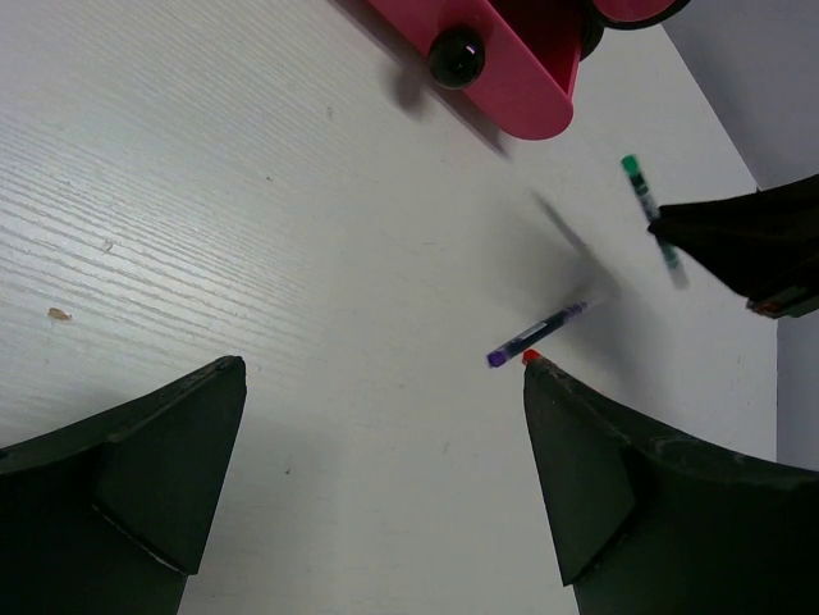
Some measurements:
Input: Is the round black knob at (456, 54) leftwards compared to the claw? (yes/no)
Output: no
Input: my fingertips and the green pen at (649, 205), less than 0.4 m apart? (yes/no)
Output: yes
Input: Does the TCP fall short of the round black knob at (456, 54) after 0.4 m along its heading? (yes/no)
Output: no
